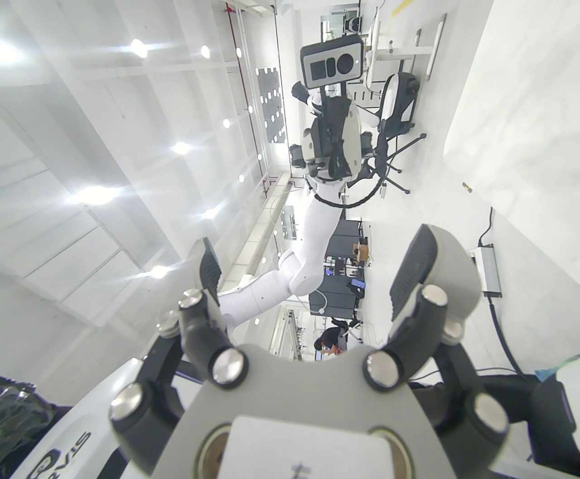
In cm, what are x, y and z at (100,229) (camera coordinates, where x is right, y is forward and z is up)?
(-335.5, 327.4, -8.2)

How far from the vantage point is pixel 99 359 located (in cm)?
330.3

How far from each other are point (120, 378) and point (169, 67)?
5.512 m

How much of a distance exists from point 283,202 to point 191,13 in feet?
15.950

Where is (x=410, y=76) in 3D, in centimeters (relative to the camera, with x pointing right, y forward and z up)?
(115.8, 227.4, 165.8)

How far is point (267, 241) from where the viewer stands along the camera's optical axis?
6.352 m

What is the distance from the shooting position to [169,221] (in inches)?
166.26

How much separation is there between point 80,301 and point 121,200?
1660mm

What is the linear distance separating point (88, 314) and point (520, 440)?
4.955m

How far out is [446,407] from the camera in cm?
6.0

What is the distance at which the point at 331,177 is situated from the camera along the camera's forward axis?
163 millimetres

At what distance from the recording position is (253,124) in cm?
667.1

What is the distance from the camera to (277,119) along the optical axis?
21.917 feet

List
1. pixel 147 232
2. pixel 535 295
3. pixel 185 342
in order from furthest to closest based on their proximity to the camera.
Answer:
pixel 147 232, pixel 535 295, pixel 185 342

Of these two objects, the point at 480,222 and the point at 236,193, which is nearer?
the point at 480,222

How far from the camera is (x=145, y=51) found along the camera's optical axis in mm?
3565

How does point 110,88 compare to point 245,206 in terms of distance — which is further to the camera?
point 245,206

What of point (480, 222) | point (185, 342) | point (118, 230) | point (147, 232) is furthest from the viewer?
point (147, 232)

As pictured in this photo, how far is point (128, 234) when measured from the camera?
3.650m

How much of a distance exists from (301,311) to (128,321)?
12.764 feet

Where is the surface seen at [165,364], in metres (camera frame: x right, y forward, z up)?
(-0.047, 0.067, -0.046)

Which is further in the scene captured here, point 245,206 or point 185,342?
point 245,206

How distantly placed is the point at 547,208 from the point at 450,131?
0.261 metres
